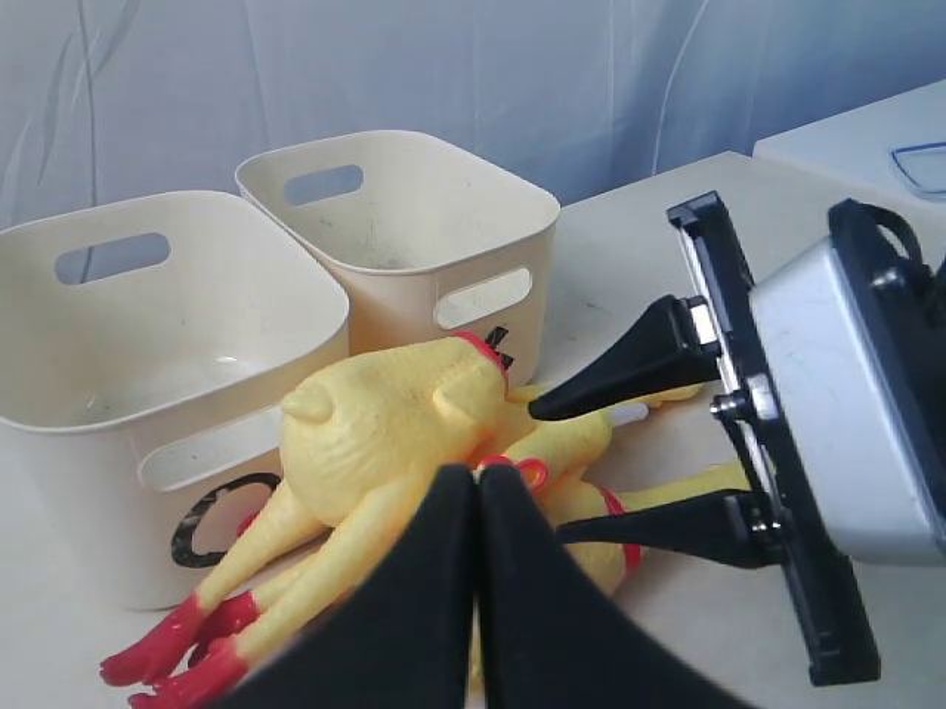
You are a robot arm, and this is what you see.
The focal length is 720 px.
Is the red feet at [152, 658] less than 10 centimeters from the gripper's fingertips? Answer yes or no.
Answer:
No.
